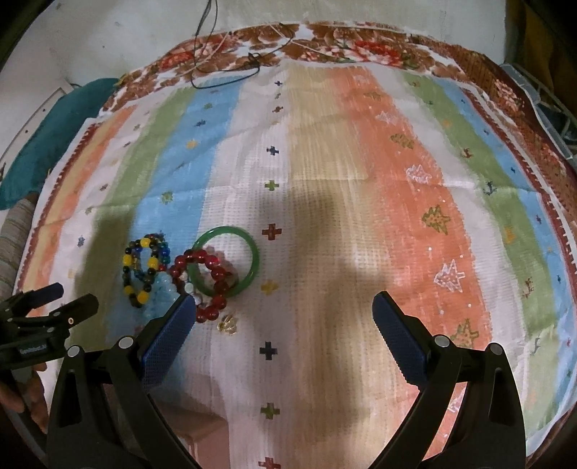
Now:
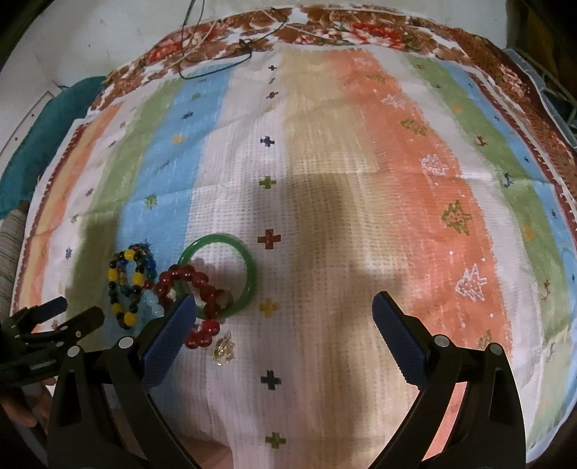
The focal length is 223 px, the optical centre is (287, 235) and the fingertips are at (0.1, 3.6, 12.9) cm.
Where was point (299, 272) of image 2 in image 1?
[295, 258]
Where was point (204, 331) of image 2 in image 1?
[212, 306]
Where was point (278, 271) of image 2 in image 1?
[279, 258]
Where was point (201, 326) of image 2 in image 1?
[210, 302]
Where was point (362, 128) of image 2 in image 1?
[355, 142]
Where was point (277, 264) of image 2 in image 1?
[278, 252]
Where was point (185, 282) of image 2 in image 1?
[197, 265]
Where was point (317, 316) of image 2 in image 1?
[309, 294]
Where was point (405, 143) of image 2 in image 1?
[393, 155]
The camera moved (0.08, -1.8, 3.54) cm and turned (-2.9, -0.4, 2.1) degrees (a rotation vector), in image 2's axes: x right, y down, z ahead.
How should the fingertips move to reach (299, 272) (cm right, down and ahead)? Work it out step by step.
Same point in image 1: (295, 258)
Lens distortion: small
With the camera's turn undone = (295, 258) rotated by (2.9, 0.4, -2.1) degrees = (297, 246)
Disparity in y = 246 − 272 = -26 px
Pixels from centre = 246 − 235 = 11 px
Depth = (focal length × move down − pixels from centre × move ahead) / disparity = (223 × (-1.8) − 11 × 3.54) / (-26) = (-401.4 − 38.94) / (-26) = -440.34 / (-26) = 16.9 cm
Right of the camera = (x − centre x) × depth / focal length = (299 − 287) × 16.9 / 223 = 0.9 cm
Down from the camera = (y − centre y) × depth / focal length = (272 − 235) × 16.9 / 223 = 2.8 cm
Offset = (right, down, depth) − fingertips = (0.9, 2.8, 16.9) − (0.1, 3.6, 12.9) = (0.8, -0.8, 4.0) cm
Between the fingers? no
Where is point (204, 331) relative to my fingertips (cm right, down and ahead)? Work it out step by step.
Same point in image 1: (212, 306)
Lens distortion: too large to triangulate
Estimated depth ≈ 14.6 cm
Right of the camera ≈ -6.2 cm
Down from the camera ≈ 7.1 cm
Offset = (right, down, depth) − fingertips = (-6.2, 7.1, 14.6) − (0.1, 3.6, 12.9) = (-6.3, 3.5, 1.7) cm
Between the fingers? no
